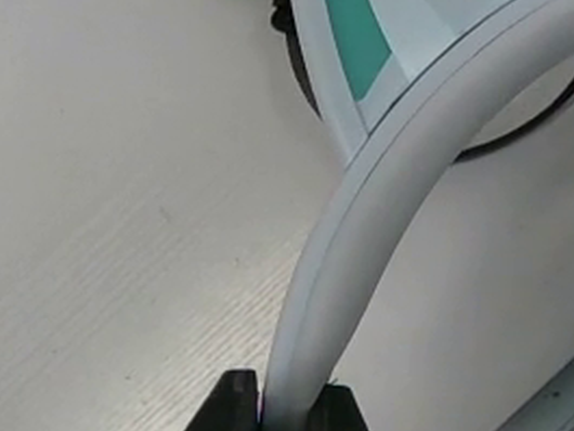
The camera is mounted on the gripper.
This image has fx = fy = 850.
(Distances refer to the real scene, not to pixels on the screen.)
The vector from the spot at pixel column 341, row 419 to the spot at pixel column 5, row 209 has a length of 14 in.
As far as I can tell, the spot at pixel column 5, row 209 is 17 in from the camera.
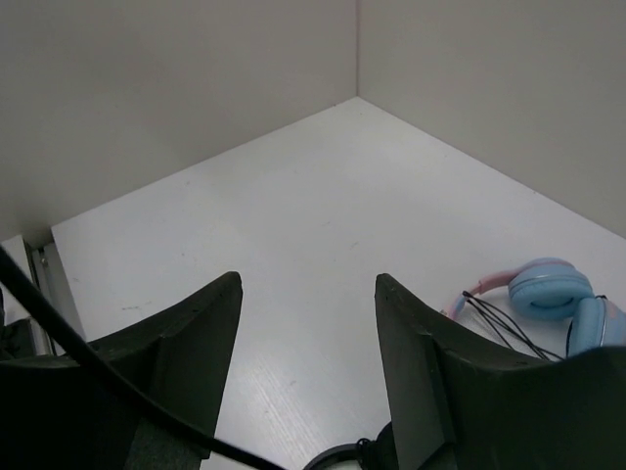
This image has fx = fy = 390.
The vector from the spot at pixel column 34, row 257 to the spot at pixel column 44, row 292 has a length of 4 in.
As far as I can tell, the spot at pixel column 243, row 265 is 22 in from the camera.
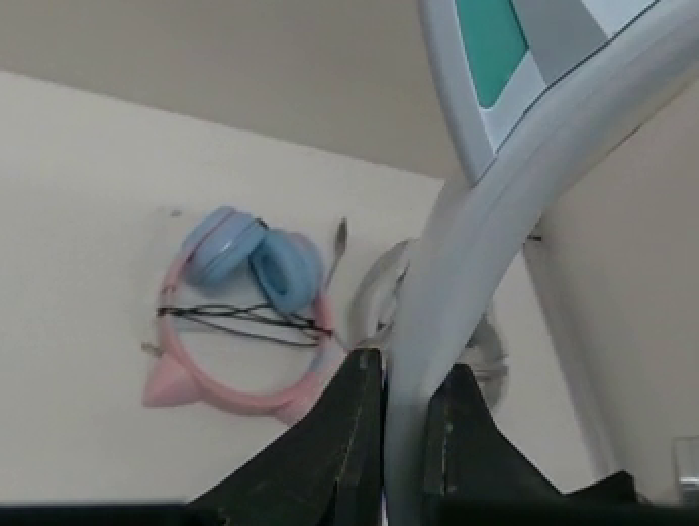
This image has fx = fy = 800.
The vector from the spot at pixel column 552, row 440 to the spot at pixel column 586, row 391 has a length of 5 in.
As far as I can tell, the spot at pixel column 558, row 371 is 41 in from the camera.
